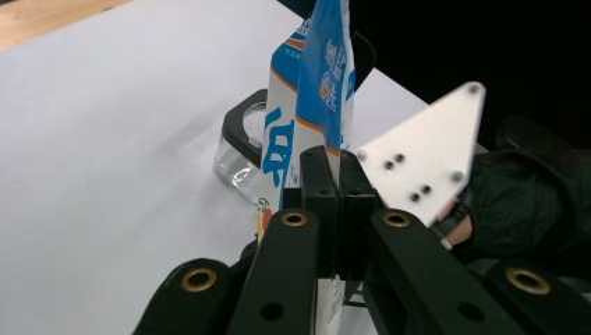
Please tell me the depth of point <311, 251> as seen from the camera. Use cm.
6.3 cm from the camera.
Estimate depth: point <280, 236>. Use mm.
It's roughly 68 mm from the lens.
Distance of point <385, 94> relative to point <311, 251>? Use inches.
Around 18.8 in.
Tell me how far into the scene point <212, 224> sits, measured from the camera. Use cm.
29.1 cm from the camera.
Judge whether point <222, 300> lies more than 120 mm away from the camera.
No
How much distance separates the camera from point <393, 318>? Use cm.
It's roughly 6.9 cm from the lens.
